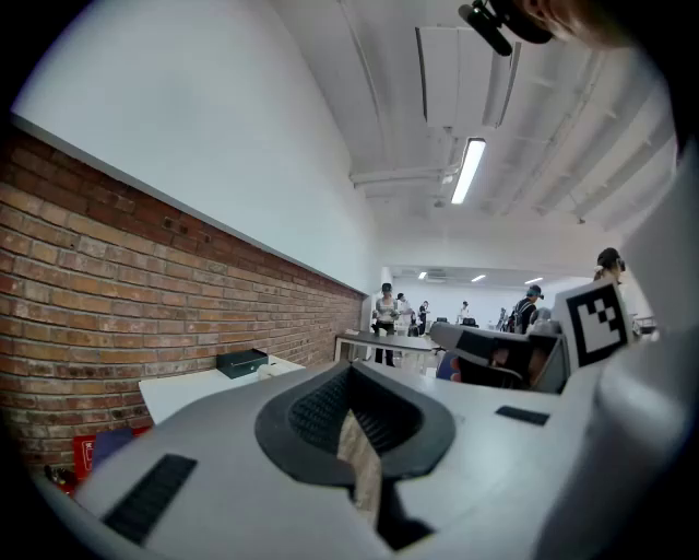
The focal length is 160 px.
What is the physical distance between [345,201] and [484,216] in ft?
10.68

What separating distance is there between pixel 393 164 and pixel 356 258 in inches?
60.85

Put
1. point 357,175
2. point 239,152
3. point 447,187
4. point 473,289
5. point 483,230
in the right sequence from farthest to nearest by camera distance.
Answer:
point 473,289, point 483,230, point 447,187, point 357,175, point 239,152

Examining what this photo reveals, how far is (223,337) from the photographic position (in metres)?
0.71

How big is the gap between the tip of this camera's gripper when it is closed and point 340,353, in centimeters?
225.4

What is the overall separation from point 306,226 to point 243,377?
104.2 centimetres

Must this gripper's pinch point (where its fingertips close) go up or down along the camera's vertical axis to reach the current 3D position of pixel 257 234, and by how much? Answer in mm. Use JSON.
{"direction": "up", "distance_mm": 287}

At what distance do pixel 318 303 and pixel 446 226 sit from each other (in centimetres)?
322.0

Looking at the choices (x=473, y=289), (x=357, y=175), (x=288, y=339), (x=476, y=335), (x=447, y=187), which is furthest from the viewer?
(x=473, y=289)

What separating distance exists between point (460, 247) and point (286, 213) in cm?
347.7

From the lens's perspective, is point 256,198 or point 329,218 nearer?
point 256,198

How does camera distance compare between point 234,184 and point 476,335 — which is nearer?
point 476,335

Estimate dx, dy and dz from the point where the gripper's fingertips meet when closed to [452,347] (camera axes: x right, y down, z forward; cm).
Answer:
(9.8, 1.6, 3.7)

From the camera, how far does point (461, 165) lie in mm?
1549

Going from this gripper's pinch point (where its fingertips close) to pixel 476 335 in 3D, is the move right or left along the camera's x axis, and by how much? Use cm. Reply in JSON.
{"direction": "right", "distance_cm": 10.9}

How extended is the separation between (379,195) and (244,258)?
8.696 feet

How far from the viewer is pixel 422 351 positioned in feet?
6.00

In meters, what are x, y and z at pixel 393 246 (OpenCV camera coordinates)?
(0.961, -0.736, 3.505)

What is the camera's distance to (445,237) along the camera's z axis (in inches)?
126.20

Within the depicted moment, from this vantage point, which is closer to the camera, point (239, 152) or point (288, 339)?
point (239, 152)

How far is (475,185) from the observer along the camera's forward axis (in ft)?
7.14

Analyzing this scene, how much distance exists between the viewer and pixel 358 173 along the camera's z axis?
1.93 metres

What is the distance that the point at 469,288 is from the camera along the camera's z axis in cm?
484.3

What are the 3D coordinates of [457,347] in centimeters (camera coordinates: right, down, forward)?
(10.7, 6.7, 14.2)

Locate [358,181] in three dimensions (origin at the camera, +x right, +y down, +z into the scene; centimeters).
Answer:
(12.2, -135.8, 205.4)

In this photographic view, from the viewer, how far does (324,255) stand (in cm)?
147.6

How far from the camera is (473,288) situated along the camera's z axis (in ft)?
15.76
